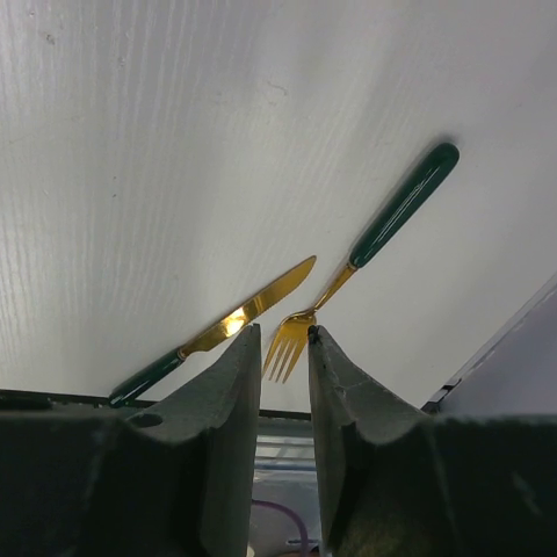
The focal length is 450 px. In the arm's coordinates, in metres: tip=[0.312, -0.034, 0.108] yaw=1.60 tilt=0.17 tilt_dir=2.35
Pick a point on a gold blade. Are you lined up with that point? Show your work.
Gold blade: pixel (275, 290)
Where the gripper would land: (260, 175)
Error right in the picture ≈ 0.006 m
Error up in the picture ≈ -0.080 m
Picture right, in the arm's axes = (cos(yaw), sin(yaw)) = (cos(1.60), sin(1.60)) = (-0.029, 1.000)
Picture up, in the arm's axes = (-sin(yaw), cos(yaw)) = (-1.000, -0.029)
Move = error right × picture right + error up × picture up = 0.006 × (-0.029, 1.000) + (-0.080) × (-1.000, -0.029) = (0.080, 0.008) m
New position = tip + move = (0.312, -0.034) + (0.080, 0.008) = (0.392, -0.026) m
Length of the move = √(0.080² + 0.008²) = 0.080 m
Lined up (within 0.02 m)? 0.080 ≥ 0.02, so no
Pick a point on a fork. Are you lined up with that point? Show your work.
Fork: pixel (291, 337)
Where the gripper would land: (260, 175)
Error right in the picture ≈ 0.016 m
Error up in the picture ≈ -0.127 m
Picture right, in the arm's axes = (cos(yaw), sin(yaw)) = (cos(1.60), sin(1.60)) = (-0.029, 1.000)
Picture up, in the arm's axes = (-sin(yaw), cos(yaw)) = (-1.000, -0.029)
Move = error right × picture right + error up × picture up = 0.016 × (-0.029, 1.000) + (-0.127) × (-1.000, -0.029) = (0.127, 0.020) m
New position = tip + move = (0.312, -0.034) + (0.127, 0.020) = (0.439, -0.014) m
Length of the move = √(0.127² + 0.020²) = 0.129 m
Lined up (within 0.02 m)? 0.129 ≥ 0.02, so no
